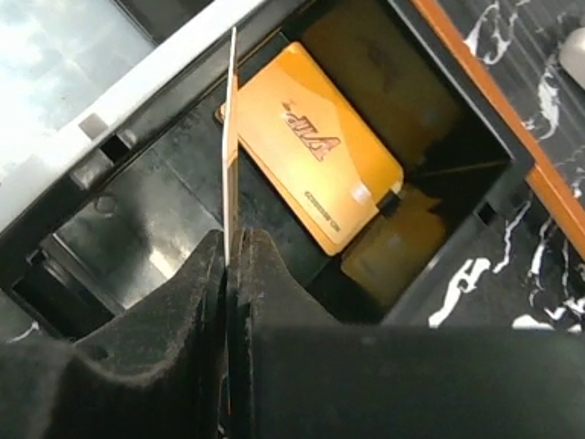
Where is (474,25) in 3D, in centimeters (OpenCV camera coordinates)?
(10.3, -11.0, 33.7)

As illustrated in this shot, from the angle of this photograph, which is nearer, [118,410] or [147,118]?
[118,410]

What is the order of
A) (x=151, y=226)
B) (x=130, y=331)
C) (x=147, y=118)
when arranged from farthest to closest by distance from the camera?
(x=151, y=226) > (x=147, y=118) > (x=130, y=331)

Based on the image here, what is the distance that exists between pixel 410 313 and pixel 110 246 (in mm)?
125

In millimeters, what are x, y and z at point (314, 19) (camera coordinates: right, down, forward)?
(10, -89, 260)

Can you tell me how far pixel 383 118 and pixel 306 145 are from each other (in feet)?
0.128

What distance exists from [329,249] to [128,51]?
0.422 feet

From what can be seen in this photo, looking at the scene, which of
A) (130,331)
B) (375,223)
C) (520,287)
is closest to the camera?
(130,331)

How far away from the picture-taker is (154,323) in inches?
3.34

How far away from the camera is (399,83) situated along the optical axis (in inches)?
10.10

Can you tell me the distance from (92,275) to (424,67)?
0.160m

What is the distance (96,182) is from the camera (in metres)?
0.179

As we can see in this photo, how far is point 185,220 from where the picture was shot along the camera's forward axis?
0.265m

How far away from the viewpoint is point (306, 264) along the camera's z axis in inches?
11.22

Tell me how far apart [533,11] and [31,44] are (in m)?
0.281

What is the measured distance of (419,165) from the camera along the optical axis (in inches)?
11.53

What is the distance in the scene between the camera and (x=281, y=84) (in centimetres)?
27.6

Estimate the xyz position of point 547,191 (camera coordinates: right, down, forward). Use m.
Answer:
(0.135, -0.015, 0.323)

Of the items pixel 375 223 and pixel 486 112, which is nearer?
pixel 486 112

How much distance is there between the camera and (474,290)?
32.8 cm

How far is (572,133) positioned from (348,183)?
0.529 ft

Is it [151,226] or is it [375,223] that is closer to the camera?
[151,226]

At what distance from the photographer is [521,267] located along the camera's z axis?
34.1cm
